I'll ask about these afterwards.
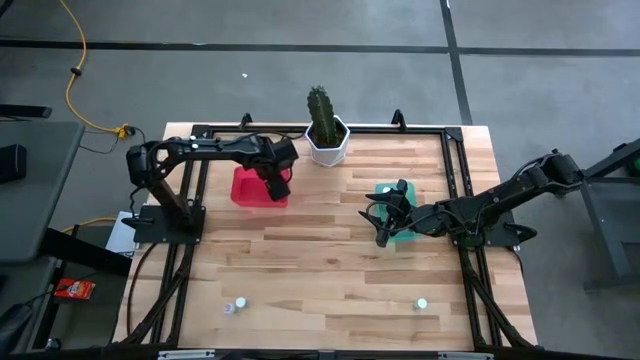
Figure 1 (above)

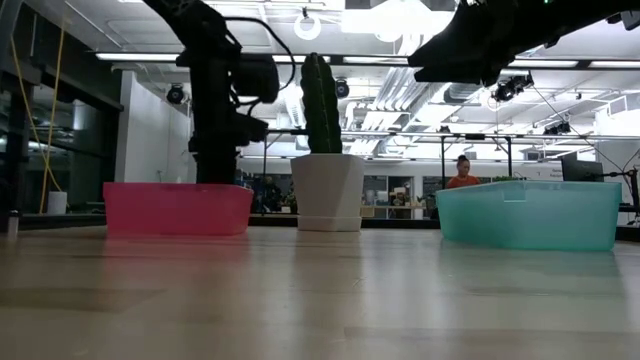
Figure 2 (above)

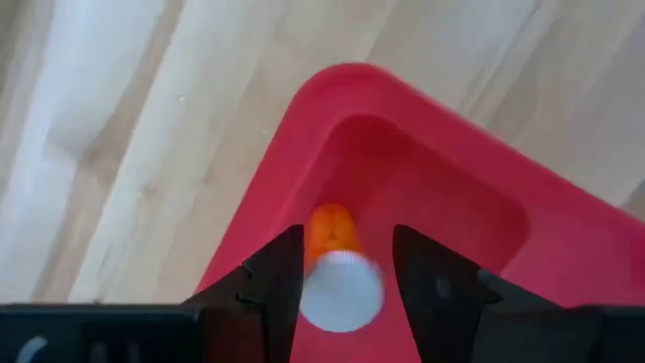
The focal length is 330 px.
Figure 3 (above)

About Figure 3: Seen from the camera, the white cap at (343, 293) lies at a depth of 4 inches.
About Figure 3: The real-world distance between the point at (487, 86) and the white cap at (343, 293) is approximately 4 inches.
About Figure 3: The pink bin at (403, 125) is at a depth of 6 inches.
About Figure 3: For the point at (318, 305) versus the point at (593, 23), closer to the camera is the point at (318, 305).
